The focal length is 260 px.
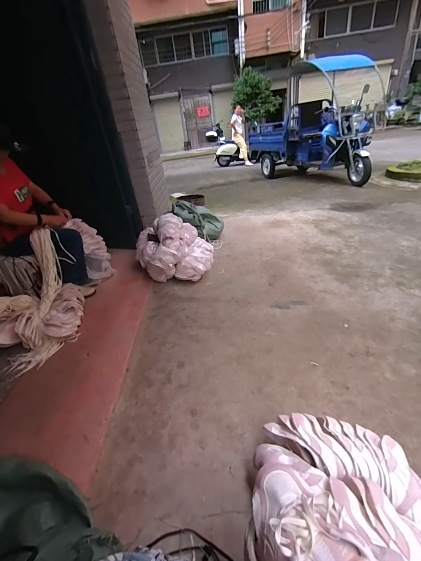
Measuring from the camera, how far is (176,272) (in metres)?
1.819

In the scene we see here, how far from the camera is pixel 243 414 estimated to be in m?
0.986

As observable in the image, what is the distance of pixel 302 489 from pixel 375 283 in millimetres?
1564

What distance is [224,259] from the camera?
6.976 ft

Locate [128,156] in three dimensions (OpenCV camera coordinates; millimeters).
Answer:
(-641, -973, 2058)

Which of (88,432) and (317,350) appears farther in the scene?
(317,350)

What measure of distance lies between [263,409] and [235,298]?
29.89 inches

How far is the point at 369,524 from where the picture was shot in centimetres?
59.3

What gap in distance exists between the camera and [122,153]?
6.677ft

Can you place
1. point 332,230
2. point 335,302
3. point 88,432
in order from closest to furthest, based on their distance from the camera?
point 88,432 < point 335,302 < point 332,230

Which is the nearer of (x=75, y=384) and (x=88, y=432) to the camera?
(x=88, y=432)

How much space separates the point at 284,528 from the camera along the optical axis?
0.411 metres

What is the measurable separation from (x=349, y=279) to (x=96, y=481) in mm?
1715

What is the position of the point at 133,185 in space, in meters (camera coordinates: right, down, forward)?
(-0.638, -0.788, 2.174)

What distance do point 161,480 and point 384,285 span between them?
163.7cm

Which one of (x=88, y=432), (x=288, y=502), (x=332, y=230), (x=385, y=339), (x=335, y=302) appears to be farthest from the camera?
(x=332, y=230)

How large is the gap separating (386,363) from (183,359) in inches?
35.52

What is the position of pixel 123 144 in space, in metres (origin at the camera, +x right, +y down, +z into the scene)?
(-0.668, -1.047, 2.019)

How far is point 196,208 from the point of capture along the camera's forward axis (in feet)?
7.927

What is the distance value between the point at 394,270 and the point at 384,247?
0.428 meters

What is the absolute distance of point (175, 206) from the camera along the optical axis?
7.626ft

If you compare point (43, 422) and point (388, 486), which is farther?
point (43, 422)

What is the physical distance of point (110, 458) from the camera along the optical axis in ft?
2.942
